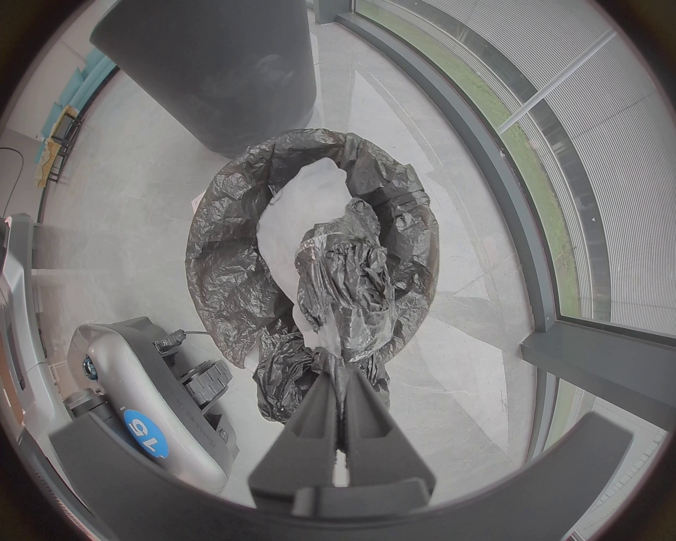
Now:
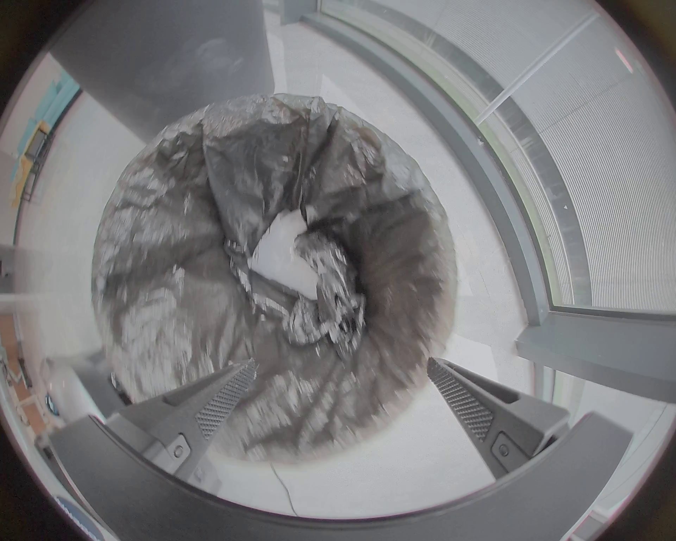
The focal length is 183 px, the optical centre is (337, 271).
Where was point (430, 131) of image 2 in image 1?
[455, 140]
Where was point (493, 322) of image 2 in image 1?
[501, 323]
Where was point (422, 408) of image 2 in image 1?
[428, 394]
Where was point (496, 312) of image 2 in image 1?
[505, 314]
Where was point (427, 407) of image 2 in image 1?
[432, 394]
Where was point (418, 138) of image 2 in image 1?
[444, 147]
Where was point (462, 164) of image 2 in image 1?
[484, 173]
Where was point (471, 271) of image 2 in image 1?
[484, 273]
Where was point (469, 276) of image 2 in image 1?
[480, 277]
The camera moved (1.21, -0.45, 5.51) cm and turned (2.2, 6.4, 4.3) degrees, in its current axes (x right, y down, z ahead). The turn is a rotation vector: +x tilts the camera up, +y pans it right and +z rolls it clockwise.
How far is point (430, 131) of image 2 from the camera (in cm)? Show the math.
Match in image 1: (455, 140)
Lens distortion: too large to triangulate
Depth by eye ≈ 34.4 cm
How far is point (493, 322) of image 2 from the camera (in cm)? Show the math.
Match in image 1: (501, 323)
Lens distortion: too large to triangulate
Depth by eye ≈ 34.4 cm
